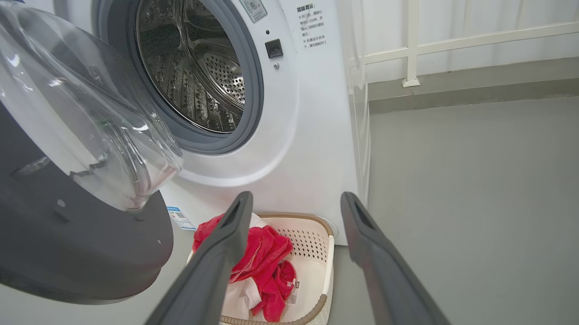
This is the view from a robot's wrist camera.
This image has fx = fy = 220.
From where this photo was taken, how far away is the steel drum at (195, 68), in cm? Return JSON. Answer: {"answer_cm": 68.9}
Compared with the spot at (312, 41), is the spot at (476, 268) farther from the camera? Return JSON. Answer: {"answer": true}
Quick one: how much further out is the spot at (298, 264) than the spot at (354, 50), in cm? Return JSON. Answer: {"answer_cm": 16.9}
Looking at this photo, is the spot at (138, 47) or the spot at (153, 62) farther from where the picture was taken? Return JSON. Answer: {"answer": "spot at (153, 62)"}
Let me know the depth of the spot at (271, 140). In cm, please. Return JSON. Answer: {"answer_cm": 41.0}
